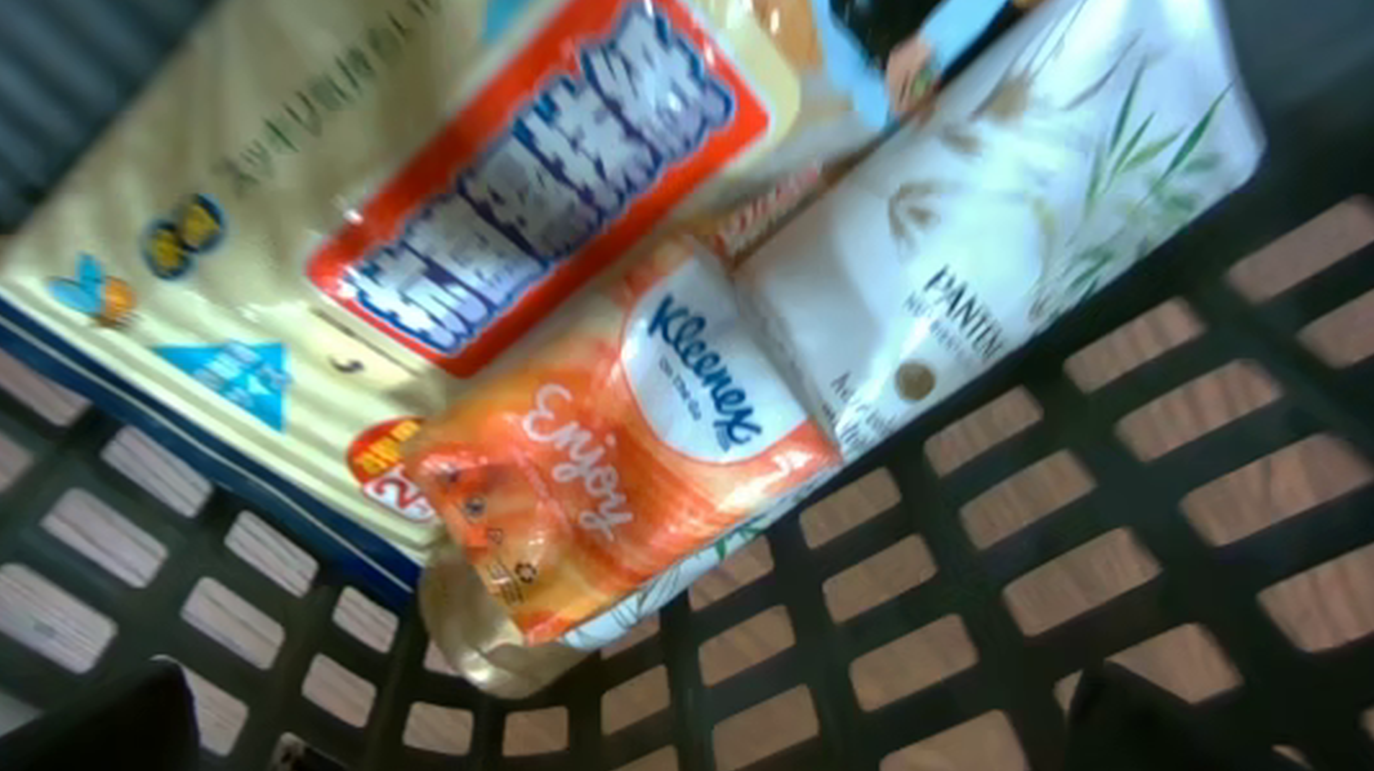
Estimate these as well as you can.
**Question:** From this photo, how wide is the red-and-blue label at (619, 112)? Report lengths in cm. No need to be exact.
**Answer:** Best guess: 4cm.

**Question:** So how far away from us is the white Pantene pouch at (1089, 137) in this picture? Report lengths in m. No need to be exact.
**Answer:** Roughly 0.16m.

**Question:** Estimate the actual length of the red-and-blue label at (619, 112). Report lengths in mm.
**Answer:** I'd put the red-and-blue label at (619, 112) at 85mm.

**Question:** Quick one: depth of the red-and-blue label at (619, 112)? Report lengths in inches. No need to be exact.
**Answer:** 6in, roughly.

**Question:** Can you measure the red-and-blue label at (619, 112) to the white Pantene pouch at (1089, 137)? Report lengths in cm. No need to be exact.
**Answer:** My estimate is 9cm.

